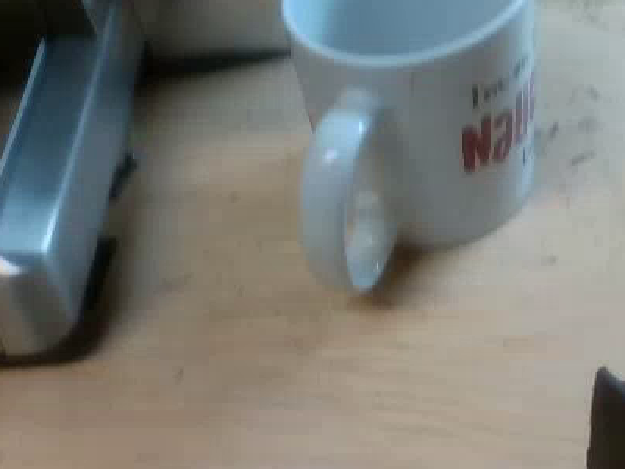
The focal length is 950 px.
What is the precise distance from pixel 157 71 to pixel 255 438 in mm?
209

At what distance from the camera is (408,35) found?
1.207ft

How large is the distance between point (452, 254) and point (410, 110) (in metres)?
0.074

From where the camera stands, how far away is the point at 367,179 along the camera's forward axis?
1.021 ft

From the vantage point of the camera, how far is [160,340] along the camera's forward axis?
0.356 metres

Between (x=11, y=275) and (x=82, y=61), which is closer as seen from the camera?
(x=11, y=275)

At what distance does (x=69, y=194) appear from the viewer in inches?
13.60

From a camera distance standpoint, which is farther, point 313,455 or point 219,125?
point 219,125

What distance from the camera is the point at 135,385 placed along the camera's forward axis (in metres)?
0.345

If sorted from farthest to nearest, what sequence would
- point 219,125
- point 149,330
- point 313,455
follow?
point 219,125 > point 149,330 > point 313,455

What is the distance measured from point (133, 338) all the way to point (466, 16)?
17.1 cm

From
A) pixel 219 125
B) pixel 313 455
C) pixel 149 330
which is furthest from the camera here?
pixel 219 125

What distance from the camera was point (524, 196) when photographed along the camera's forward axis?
1.185ft

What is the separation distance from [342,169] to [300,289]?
8.3 cm

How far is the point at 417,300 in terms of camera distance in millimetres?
345

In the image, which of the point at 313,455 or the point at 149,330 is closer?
the point at 313,455

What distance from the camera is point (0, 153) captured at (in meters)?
0.352

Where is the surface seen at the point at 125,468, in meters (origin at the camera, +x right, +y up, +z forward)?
(-0.064, -0.080, 0.323)

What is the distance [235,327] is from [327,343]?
3.6 centimetres

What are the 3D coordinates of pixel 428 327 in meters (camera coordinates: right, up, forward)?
(0.041, -0.033, 0.337)

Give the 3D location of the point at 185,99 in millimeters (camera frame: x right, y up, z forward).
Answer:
(-59, 63, 443)

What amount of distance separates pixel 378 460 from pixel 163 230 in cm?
14.0

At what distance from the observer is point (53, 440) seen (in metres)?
0.337
